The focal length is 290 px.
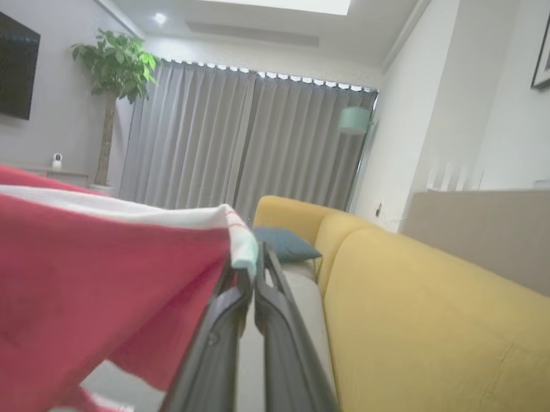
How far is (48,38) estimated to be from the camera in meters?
2.400

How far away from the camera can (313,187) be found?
3.657 metres

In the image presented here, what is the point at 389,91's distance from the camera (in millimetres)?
2893

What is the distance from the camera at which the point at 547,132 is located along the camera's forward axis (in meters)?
1.132

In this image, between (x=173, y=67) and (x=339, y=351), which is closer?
(x=339, y=351)

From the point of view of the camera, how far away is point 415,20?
2.439 meters

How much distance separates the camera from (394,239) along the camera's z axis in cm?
98.1

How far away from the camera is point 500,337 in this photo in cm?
33.9

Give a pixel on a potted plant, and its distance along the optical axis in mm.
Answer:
[118,67], 2900 mm

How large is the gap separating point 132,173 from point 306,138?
240.5 centimetres

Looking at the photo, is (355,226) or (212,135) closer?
(355,226)

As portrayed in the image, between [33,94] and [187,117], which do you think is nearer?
[33,94]

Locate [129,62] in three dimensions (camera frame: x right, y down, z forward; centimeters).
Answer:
(-151.6, -149.9, 295.1)

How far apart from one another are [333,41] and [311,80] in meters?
0.503

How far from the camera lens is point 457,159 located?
1.573 m

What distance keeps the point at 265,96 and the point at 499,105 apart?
2662 millimetres

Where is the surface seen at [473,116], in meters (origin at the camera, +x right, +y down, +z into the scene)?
(1.010, -0.453, 1.570)

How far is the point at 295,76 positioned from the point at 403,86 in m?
1.611
